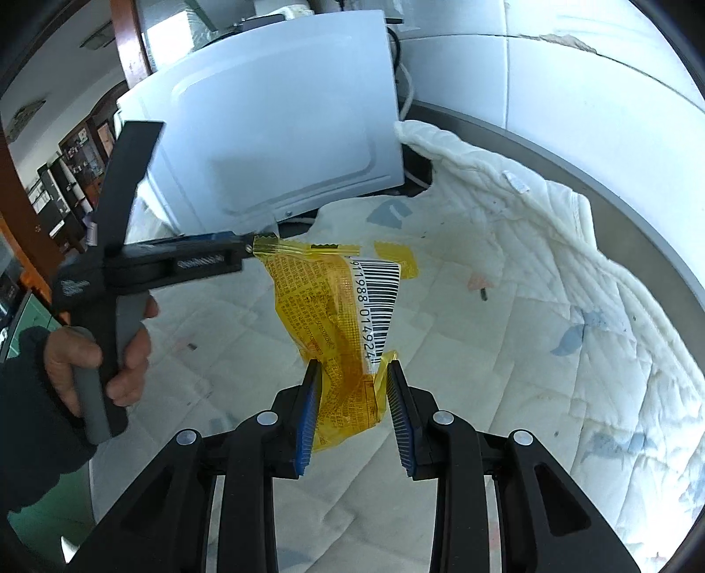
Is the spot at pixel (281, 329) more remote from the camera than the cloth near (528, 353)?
yes
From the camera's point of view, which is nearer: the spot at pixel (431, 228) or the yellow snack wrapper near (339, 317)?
the yellow snack wrapper near (339, 317)
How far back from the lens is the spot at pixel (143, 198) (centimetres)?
29.8 centimetres
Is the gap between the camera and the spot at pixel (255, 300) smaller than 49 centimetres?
yes
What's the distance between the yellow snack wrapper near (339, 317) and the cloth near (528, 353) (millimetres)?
154 millimetres
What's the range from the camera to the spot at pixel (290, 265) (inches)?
4.6 inches
